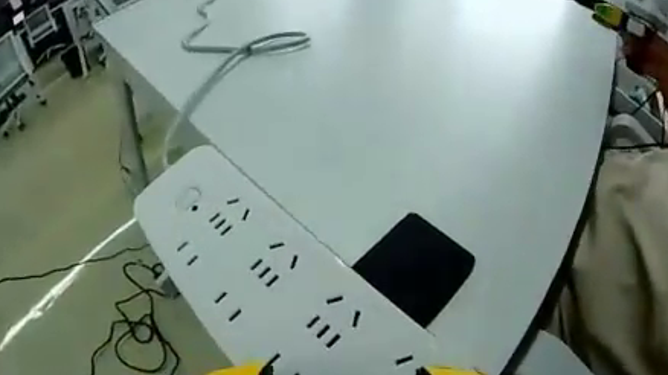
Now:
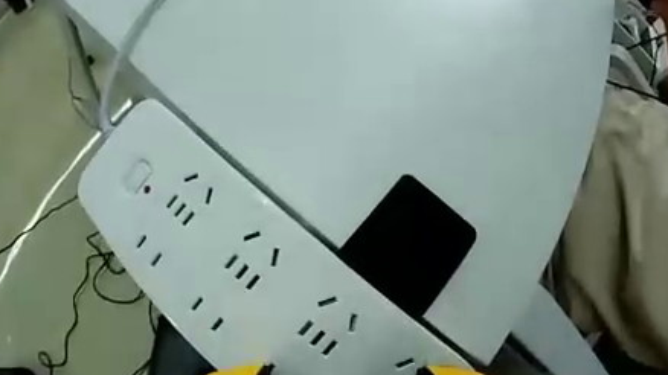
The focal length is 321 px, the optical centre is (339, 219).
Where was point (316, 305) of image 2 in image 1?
[325, 303]
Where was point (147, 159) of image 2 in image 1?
[197, 187]
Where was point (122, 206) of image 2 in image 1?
[171, 220]
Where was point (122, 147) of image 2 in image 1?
[177, 178]
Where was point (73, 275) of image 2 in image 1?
[96, 335]
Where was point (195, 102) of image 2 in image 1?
[242, 154]
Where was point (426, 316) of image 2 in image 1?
[429, 328]
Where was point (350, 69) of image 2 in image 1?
[368, 136]
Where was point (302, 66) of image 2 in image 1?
[330, 133]
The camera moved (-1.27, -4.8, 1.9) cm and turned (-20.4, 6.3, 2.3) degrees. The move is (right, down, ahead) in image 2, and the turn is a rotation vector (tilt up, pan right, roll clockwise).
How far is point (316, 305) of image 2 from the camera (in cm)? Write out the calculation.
Match in image 1: (325, 303)
Lens distortion: small
Without the rotation = (325, 303) rotated by (20.4, -6.3, -2.3) degrees = (291, 188)
Disparity in y = 188 - 305 = -117 px
Pixels from centre = 188 - 219 = -31 px
Depth = (focal length * move down - pixels from centre * move ahead) / disparity = (321 * (-4.8) - (-31) * 1.9) / (-117) = (-1540.8 - (-58.9)) / (-117) = -1481.9 / (-117) = 12.7 cm
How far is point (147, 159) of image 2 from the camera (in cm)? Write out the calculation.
Match in image 1: (197, 187)
Lens distortion: too large to triangulate
Depth ~ 13.9 cm
